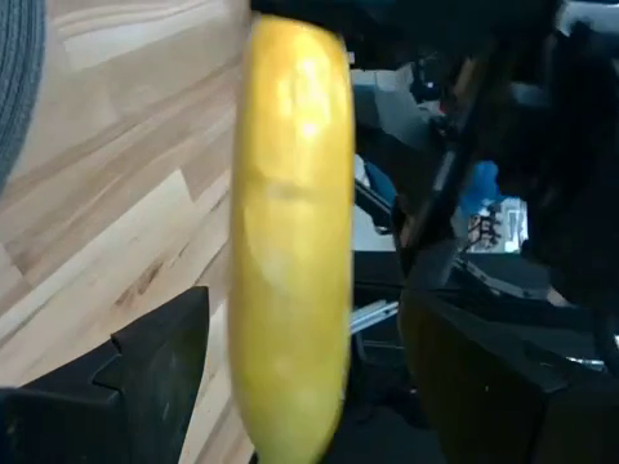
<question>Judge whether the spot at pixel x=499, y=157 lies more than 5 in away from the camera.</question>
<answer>Yes</answer>
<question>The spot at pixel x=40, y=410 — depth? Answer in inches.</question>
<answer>Roughly 1.5 in</answer>
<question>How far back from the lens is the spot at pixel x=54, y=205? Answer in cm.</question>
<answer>Roughly 21.6 cm</answer>
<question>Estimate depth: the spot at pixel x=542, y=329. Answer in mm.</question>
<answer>Roughly 518 mm</answer>
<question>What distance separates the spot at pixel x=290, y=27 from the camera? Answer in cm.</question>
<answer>Roughly 12.0 cm</answer>
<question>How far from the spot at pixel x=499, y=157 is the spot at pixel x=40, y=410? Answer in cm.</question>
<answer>Roughly 15.8 cm</answer>
